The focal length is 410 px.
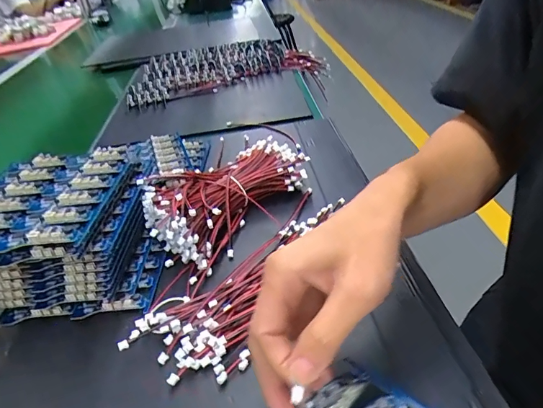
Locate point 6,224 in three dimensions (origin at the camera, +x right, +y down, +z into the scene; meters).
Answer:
(-0.221, 0.017, 0.342)

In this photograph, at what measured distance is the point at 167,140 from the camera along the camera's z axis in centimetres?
62.1

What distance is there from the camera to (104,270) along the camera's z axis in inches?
13.73

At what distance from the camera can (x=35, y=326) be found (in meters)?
0.362

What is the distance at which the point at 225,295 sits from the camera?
0.348 metres

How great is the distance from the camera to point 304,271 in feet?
0.756

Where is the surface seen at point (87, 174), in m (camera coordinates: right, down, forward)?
(-0.177, -0.029, 0.395)

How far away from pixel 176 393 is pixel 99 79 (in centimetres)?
95.3

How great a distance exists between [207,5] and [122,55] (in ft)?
1.099

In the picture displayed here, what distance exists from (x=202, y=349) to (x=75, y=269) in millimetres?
130

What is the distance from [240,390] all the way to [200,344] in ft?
0.149

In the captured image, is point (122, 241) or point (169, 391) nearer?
point (169, 391)

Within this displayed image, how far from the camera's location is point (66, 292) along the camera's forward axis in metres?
0.354

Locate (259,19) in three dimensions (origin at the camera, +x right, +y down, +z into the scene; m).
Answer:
(-0.052, -0.804, 1.784)

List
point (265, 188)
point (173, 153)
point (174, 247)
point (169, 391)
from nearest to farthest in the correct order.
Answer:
point (169, 391)
point (174, 247)
point (265, 188)
point (173, 153)

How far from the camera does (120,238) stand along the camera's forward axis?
14.58 inches

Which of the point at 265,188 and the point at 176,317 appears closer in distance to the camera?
the point at 176,317

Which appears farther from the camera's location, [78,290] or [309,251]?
[78,290]

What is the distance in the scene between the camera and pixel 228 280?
0.363 meters

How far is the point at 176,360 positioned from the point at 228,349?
4.1 cm

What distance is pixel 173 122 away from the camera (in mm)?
775

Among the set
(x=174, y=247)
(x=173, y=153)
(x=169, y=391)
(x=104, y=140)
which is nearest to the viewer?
(x=169, y=391)

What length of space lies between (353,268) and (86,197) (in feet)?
0.827
